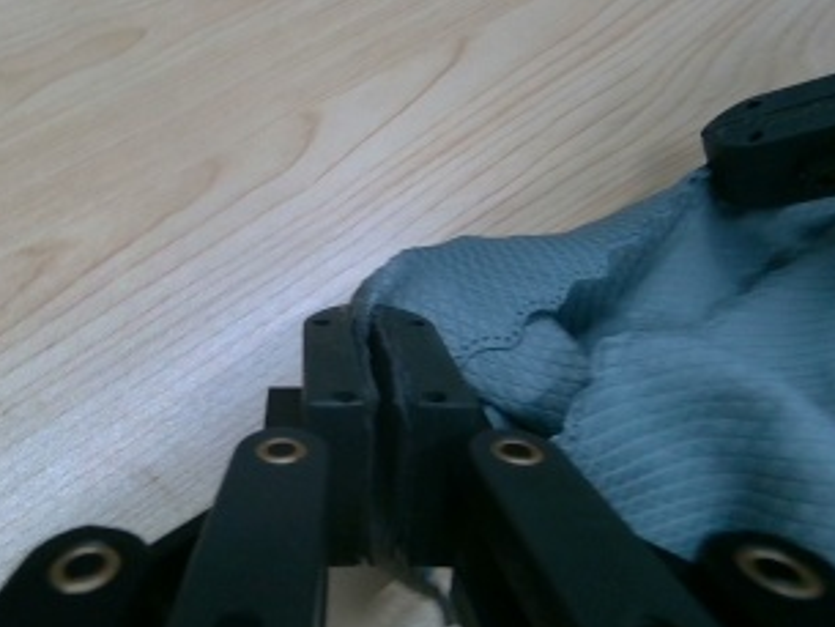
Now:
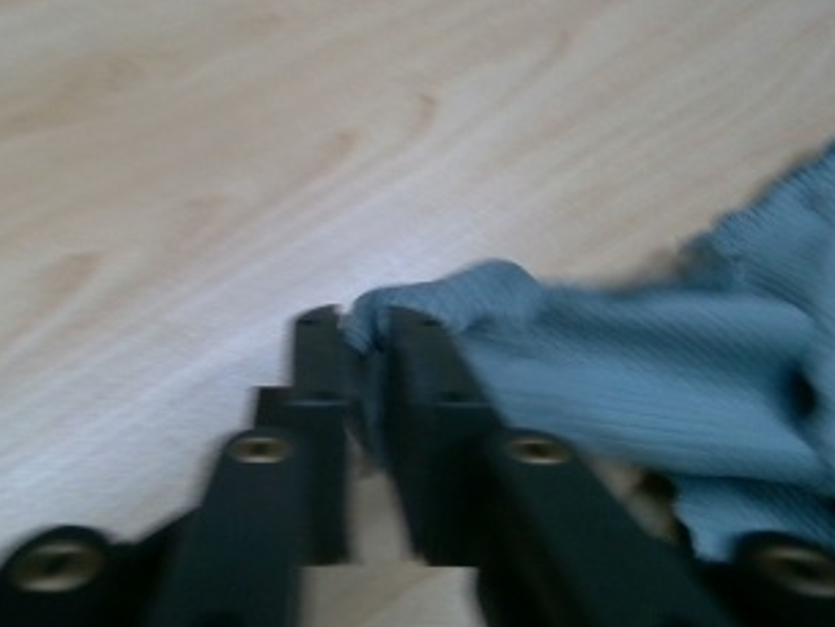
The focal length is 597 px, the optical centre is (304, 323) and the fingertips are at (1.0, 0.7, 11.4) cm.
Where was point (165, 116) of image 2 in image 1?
[3, 148]
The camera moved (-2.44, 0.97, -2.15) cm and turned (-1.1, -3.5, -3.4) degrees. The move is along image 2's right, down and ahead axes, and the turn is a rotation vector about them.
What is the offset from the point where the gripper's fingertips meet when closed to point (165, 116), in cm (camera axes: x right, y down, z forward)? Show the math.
Same point in image 1: (3, 148)
Lens distortion: small
With the camera's turn undone = (3, 148) rotated by (1.1, 3.5, 3.4) degrees = (57, 124)
Parallax in x = 57 - 165 = -108 px
Pixels from centre = 57 - 304 = -247 px
Depth = (focal length · move right - pixels from centre · move ahead) / parallax = (597 · (-2.44) - (-247) · (-2.15)) / (-108) = (-1456.68 - 531.05) / (-108) = -1987.73 / (-108) = 18.4 cm
Right of the camera = (x - centre x) · depth / focal length = (165 - 304) · 18.4 / 597 = -4.3 cm
Down from the camera = (y - centre y) · depth / focal length = (116 - 323) · 18.4 / 597 = -6.4 cm
Offset = (right, down, depth) - fingertips = (-4.3, -6.4, 18.4) - (1.0, 0.7, 11.4) = (-5.3, -7.1, 7.0) cm
If I closed now, would that point be between the fingertips? no
